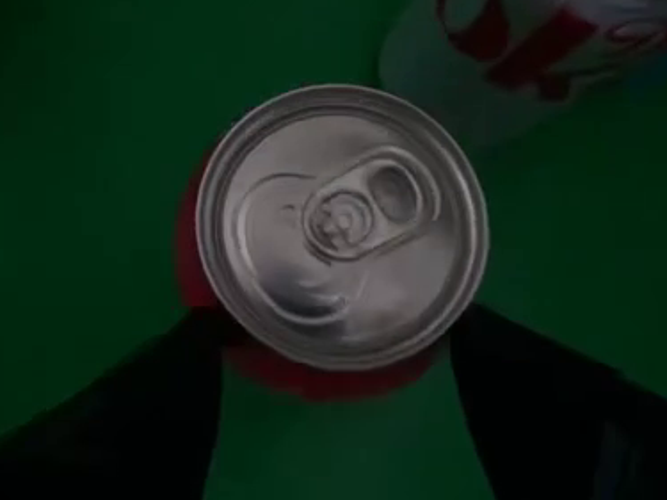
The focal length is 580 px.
In the depth comparison of the spot at pixel (x=233, y=241) and the spot at pixel (x=664, y=171), the closer one is the spot at pixel (x=233, y=241).
For the spot at pixel (x=255, y=114) versus the spot at pixel (x=347, y=427), closer to the camera is the spot at pixel (x=255, y=114).
The scene depth at the spot at pixel (x=493, y=15) is 146 millimeters.
The camera is separated from the spot at pixel (x=267, y=294) by 97 millimeters.
